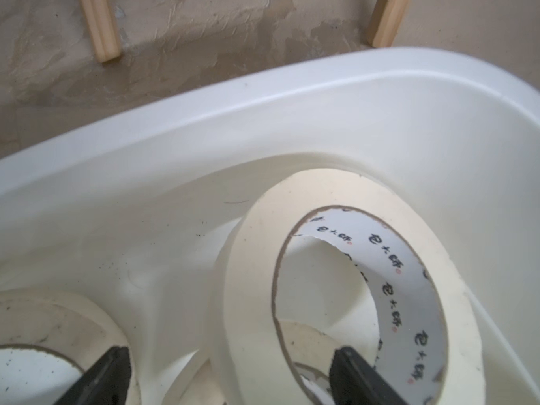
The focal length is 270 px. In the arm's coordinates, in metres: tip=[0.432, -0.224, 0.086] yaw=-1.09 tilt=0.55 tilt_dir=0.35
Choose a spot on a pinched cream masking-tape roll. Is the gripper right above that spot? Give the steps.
Pinched cream masking-tape roll: pixel (328, 204)
Going straight down, the gripper lands at: (226, 310)
Offset right in the image ≈ 0.041 m
Offset up in the image ≈ 0.054 m
Image right, in the arm's axes = (cos(yaw), sin(yaw)) = (cos(-1.09), sin(-1.09)) = (0.462, -0.887)
Image up, in the arm's axes = (-sin(yaw), cos(yaw)) = (0.887, 0.462)
Move = offset right * image right + offset up * image up = 0.041 * (0.462, -0.887) + 0.054 * (0.887, 0.462) = (0.067, -0.011) m
Target = tip + move = (0.432, -0.224) + (0.067, -0.011) = (0.499, -0.235) m
Length of the move = sqrt(0.067^2 + (-0.011)^2) = 0.068 m
Lined up (within 0.02 m)? 0.068 >= 0.02, so no
